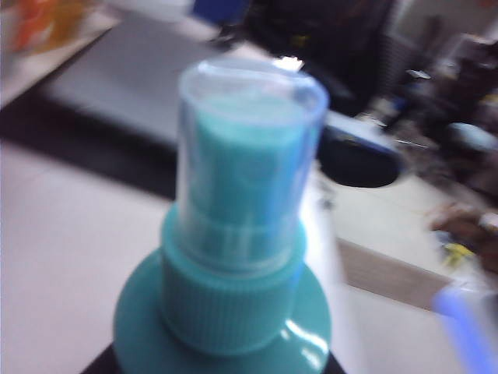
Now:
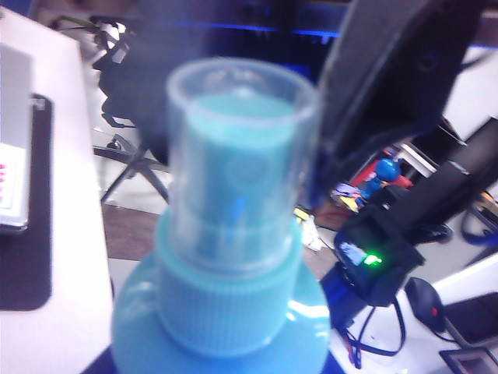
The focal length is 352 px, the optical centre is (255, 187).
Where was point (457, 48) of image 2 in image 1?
moved
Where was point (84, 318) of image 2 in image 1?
[310, 260]
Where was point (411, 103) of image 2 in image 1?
out of view
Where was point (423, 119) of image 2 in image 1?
moved
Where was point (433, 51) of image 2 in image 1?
out of view
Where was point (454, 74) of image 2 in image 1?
moved
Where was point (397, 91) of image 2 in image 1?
out of view
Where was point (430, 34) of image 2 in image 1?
out of view
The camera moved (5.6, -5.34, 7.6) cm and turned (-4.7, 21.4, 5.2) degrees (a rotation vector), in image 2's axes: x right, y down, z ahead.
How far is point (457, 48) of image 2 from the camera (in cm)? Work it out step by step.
In image 1: it moved, so can't triangulate
Depth ≈ 10.1 cm
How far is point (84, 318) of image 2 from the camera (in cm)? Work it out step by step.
In image 1: (310, 260)
Lens distortion: small
With the camera's turn undone = (310, 260) rotated by (4.7, -21.4, -5.2) degrees = (182, 231)
Disparity in x = 182 − 84 = 98 px
Pixels from centre = 182 − 255 = -73 px
Depth = (focal length × move right − pixels from centre × move ahead) ÷ disparity = (352 × 5.6 − (-73) × 7.6) ÷ 98 = (1971.2 − (-554.8)) ÷ 98 = 2526 ÷ 98 = 25.8 cm
